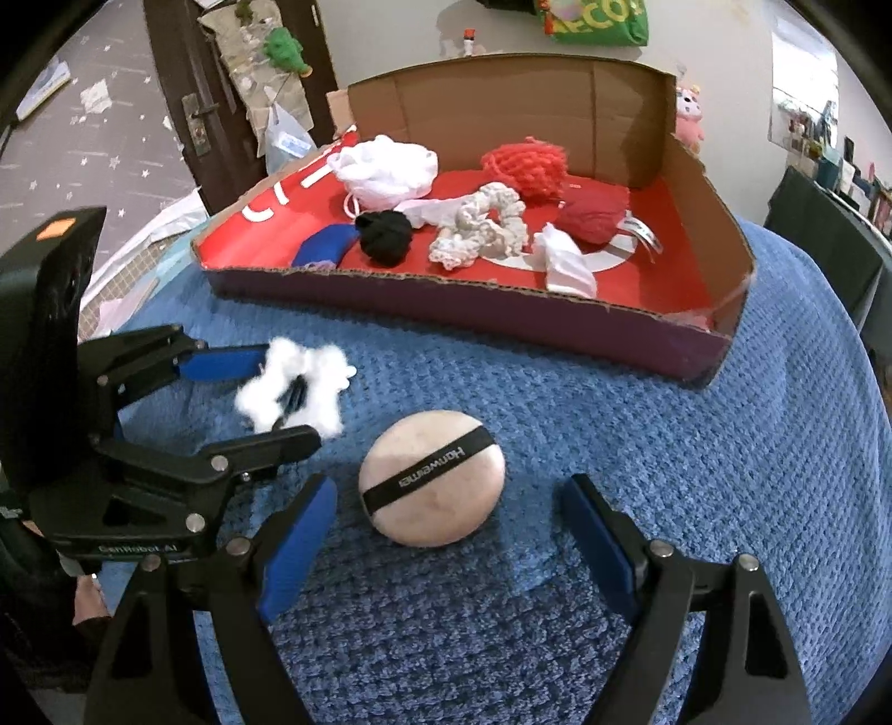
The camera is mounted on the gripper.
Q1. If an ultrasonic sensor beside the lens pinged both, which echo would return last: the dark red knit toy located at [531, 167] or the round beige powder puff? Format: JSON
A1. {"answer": "the dark red knit toy"}

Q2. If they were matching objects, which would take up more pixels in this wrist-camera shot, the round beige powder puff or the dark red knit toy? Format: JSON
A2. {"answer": "the round beige powder puff"}

